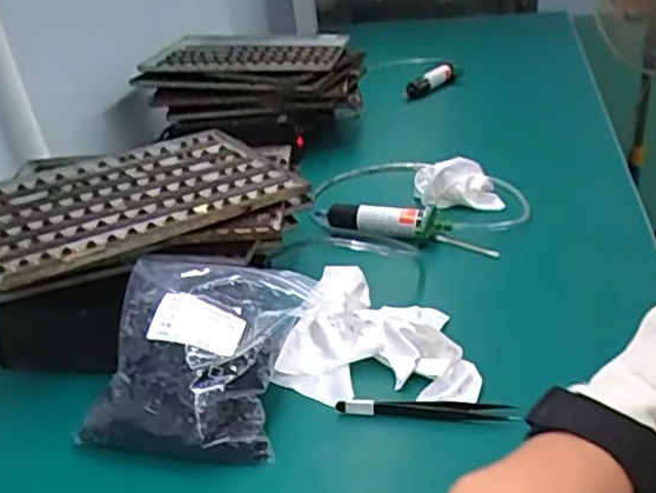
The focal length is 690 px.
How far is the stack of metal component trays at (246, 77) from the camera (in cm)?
94.2
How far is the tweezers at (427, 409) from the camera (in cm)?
47.4
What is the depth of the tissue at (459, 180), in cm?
74.9
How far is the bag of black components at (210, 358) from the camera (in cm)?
49.0
